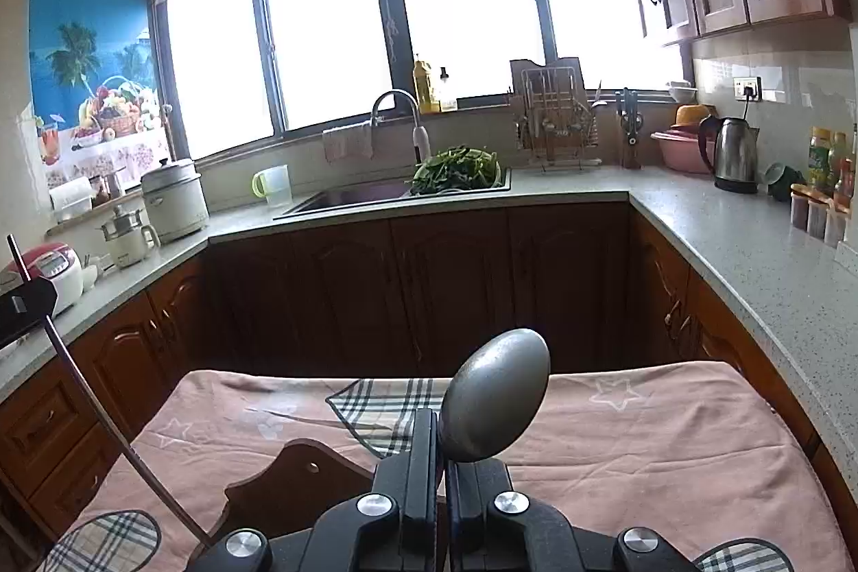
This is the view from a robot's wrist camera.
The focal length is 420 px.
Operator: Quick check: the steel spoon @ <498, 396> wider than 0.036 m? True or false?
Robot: false
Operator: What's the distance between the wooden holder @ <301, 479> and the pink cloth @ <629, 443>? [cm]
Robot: 32.2 cm
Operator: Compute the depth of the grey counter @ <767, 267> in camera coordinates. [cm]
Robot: 54.9 cm
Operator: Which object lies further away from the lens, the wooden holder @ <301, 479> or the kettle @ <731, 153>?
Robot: the kettle
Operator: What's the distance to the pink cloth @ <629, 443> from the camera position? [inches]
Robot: 14.8 in
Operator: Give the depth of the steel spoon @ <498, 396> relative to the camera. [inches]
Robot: 3.7 in
